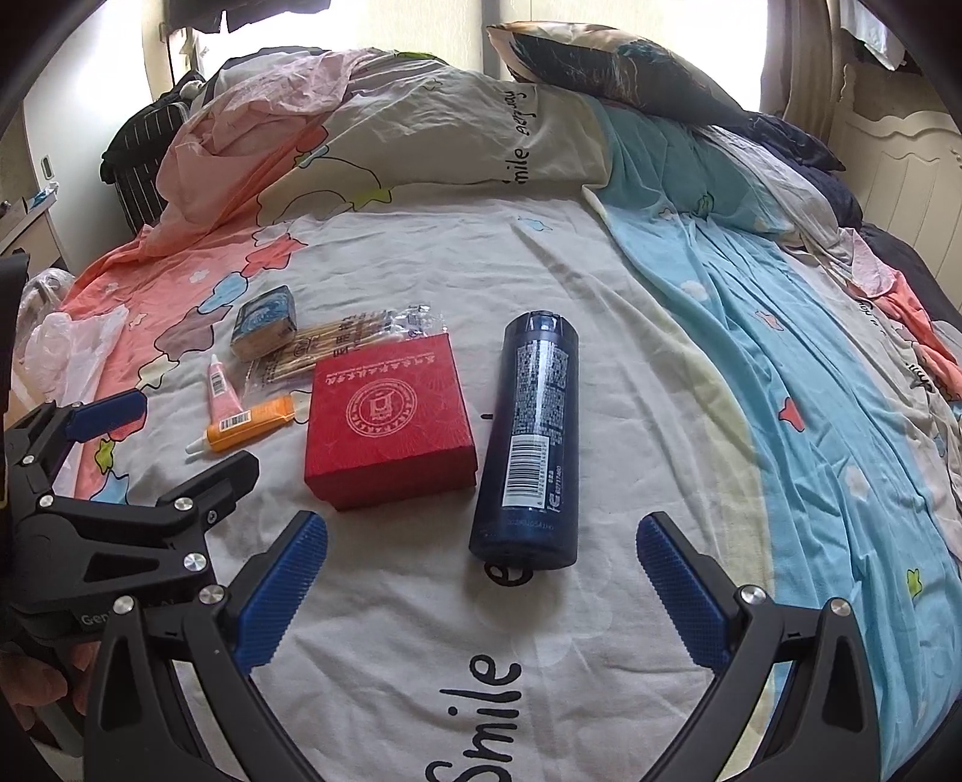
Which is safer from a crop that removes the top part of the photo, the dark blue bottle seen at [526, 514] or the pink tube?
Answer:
the dark blue bottle
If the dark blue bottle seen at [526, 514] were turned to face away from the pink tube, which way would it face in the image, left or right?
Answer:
right
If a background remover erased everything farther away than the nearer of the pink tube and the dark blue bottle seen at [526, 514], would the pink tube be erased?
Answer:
yes
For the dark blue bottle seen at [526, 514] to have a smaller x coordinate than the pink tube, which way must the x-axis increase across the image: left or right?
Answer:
left
